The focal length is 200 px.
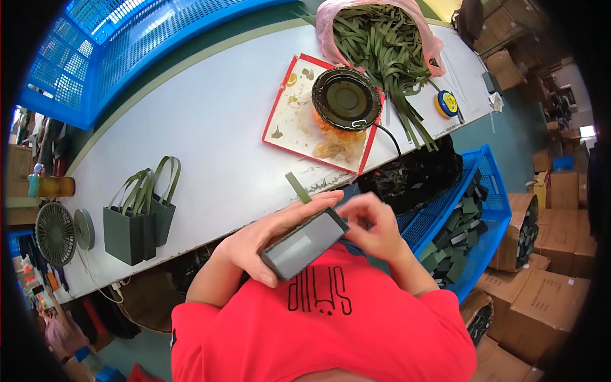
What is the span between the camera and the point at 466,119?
0.39 metres

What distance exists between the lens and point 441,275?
756 millimetres

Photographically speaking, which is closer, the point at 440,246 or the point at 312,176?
the point at 312,176

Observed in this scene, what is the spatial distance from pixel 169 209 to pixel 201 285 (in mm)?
157

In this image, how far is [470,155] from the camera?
2.544 feet

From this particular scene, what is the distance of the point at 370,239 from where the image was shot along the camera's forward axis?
0.826ft

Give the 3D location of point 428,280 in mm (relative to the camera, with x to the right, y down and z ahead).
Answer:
(234, 169, 288)

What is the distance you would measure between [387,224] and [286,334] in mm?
187

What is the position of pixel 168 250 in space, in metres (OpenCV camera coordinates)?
(-0.290, 0.124, 0.327)

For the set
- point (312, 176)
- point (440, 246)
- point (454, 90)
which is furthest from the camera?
point (440, 246)

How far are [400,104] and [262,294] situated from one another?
17.41 inches

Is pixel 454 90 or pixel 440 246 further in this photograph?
pixel 440 246

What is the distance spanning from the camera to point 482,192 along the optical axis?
2.844 ft

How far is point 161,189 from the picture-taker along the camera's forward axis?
0.32 meters

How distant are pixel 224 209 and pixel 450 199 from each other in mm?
863

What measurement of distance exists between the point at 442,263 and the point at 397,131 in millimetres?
811

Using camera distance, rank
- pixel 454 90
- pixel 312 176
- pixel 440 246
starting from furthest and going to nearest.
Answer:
pixel 440 246, pixel 454 90, pixel 312 176

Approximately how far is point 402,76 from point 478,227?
41.23 inches

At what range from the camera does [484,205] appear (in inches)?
35.10

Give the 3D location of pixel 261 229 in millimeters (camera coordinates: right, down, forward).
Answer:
(-51, 44, 222)

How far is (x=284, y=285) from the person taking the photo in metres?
0.24

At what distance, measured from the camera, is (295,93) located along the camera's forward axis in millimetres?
347

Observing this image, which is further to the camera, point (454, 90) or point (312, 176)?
point (454, 90)
